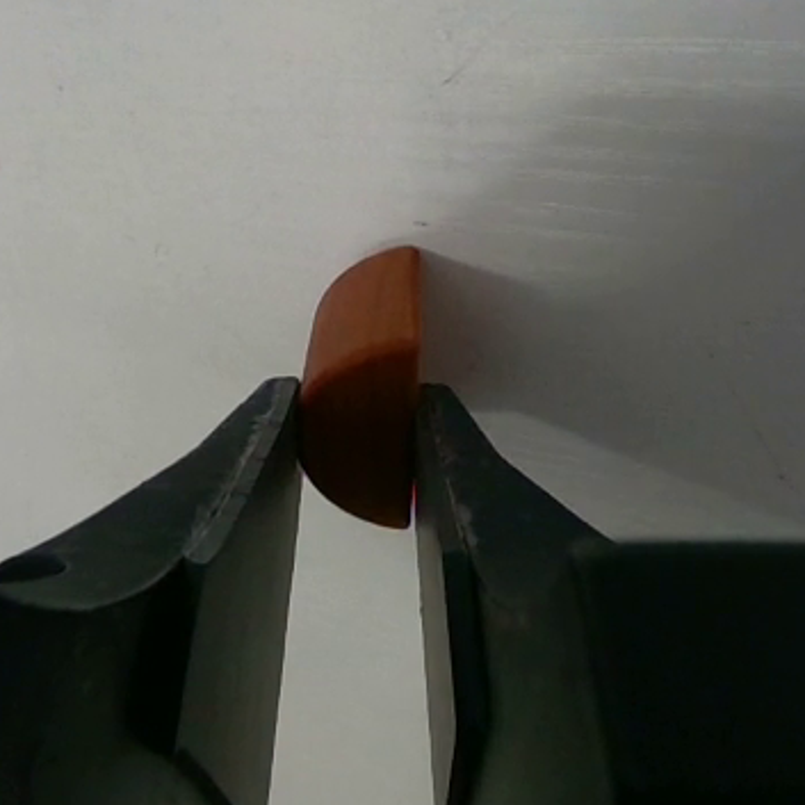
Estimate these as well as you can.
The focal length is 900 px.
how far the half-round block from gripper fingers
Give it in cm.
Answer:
Approximately 1.7 centimetres.
